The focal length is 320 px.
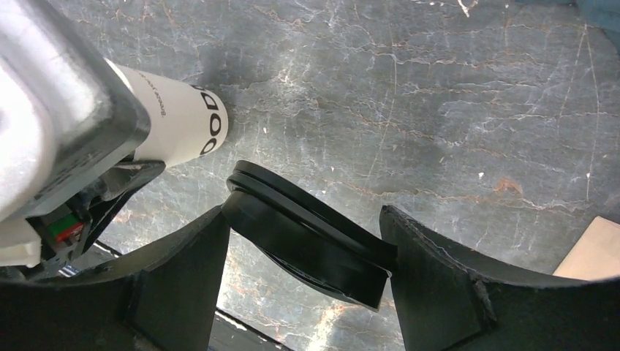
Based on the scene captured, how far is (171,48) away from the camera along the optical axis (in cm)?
30.2

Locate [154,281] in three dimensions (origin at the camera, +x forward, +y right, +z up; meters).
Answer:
(0.075, -0.037, -0.025)

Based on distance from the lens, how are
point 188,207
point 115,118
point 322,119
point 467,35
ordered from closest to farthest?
1. point 115,118
2. point 467,35
3. point 322,119
4. point 188,207

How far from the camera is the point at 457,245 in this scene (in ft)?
0.31

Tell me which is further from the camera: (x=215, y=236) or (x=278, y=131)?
(x=278, y=131)

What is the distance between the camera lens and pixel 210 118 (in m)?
0.26

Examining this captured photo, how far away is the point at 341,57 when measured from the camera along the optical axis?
0.860 feet

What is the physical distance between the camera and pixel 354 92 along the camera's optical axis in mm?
266

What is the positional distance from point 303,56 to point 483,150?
16.7 cm

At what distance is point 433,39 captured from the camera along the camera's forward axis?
0.24 metres

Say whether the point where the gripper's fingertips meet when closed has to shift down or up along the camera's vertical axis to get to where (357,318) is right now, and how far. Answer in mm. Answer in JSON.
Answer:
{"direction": "down", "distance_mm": 130}

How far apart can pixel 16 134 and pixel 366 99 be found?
0.24 m

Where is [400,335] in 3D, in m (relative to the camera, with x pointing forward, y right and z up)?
(0.317, 0.093, -0.160)

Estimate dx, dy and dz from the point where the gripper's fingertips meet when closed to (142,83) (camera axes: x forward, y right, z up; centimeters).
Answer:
(4.9, -10.3, 7.5)

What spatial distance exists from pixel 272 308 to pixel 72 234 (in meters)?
0.28

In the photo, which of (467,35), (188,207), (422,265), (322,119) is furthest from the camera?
(188,207)

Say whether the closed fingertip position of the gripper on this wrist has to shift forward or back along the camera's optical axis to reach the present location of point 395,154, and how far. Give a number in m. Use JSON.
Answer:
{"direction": "forward", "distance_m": 0.122}

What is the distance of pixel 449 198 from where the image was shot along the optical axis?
268 mm

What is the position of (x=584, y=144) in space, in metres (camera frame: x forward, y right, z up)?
(0.231, 0.204, 0.024)

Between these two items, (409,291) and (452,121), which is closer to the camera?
(409,291)

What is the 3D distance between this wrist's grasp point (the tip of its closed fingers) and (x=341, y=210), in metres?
0.15

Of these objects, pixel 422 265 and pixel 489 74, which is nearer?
pixel 422 265

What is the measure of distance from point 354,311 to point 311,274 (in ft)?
0.78

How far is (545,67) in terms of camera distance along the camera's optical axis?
22.6 centimetres

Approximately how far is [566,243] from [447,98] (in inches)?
5.96

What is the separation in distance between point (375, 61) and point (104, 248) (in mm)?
394

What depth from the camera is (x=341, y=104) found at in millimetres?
272
